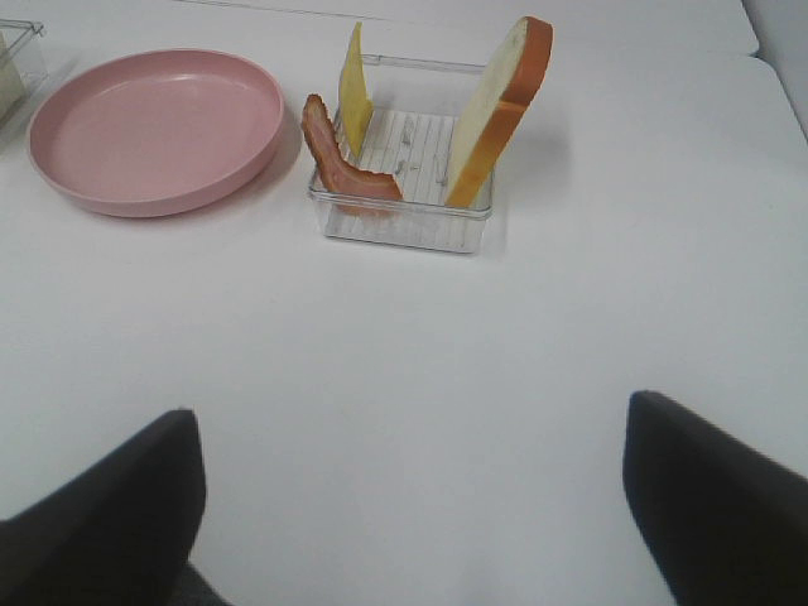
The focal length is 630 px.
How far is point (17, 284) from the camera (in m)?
0.448
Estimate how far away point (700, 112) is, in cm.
59.3
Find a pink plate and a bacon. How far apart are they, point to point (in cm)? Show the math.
Pink plate: pixel (158, 133), depth ~ 55.1 cm
Bacon: pixel (341, 177), depth ~ 46.6 cm
Gap across the image ~ 17.4 cm
Depth gap = 55.1 - 46.6 = 8.5 cm
Straight-line distance = sqrt(gap across the image**2 + depth gap**2) = sqrt(17.4**2 + 8.5**2) = 19.4 cm
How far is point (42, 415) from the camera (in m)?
0.384
